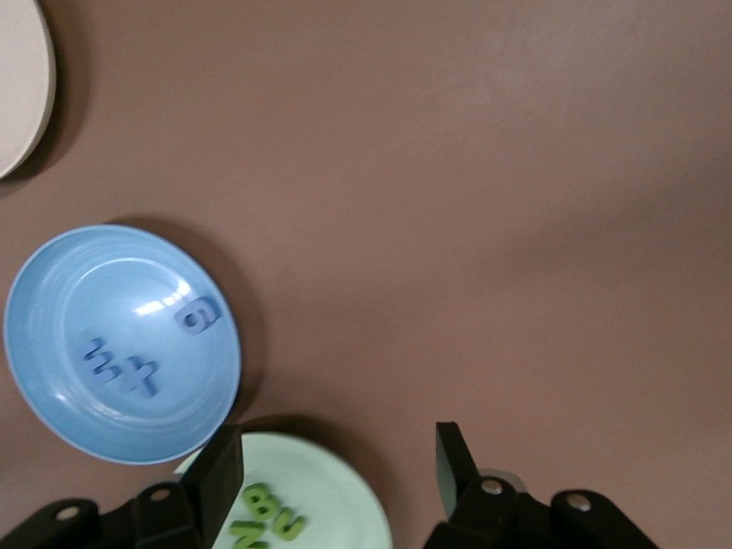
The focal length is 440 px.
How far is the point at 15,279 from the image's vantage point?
13.21 inches

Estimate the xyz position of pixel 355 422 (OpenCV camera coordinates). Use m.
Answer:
(-0.011, 0.119, 0.361)

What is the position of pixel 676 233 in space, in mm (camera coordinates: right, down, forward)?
(216, -30, 307)

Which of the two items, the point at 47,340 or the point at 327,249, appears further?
the point at 47,340

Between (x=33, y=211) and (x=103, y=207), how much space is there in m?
0.062

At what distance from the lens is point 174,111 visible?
328mm

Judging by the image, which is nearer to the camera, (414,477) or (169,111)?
(169,111)

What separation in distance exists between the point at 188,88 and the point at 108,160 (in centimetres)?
8.6

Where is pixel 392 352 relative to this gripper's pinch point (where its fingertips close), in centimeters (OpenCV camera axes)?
(3.0, 0.0, 18.2)

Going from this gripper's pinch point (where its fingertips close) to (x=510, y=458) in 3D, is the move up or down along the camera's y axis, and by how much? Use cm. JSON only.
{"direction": "down", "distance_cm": 8.6}

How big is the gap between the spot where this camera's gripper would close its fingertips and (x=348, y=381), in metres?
0.193

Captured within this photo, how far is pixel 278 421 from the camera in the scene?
36.9 cm

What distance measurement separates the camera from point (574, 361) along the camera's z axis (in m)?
0.332

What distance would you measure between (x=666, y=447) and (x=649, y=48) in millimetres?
289

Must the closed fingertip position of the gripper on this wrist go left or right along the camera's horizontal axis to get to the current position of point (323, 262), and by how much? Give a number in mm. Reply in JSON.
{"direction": "left", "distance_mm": 24}

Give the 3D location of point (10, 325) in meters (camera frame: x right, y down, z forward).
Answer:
(-0.282, 0.039, 0.346)

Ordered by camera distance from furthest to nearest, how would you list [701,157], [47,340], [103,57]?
1. [47,340]
2. [103,57]
3. [701,157]

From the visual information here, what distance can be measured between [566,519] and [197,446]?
0.322m

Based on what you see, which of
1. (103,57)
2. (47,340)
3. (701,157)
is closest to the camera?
(701,157)

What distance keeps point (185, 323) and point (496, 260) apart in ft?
0.799

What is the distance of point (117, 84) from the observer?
0.329 meters

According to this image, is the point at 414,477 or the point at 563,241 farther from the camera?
the point at 414,477

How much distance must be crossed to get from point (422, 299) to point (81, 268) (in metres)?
0.270

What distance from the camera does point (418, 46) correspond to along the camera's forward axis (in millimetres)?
302

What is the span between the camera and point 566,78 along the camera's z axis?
0.295 m

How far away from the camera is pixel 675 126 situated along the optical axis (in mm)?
294

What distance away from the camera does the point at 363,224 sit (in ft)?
1.081
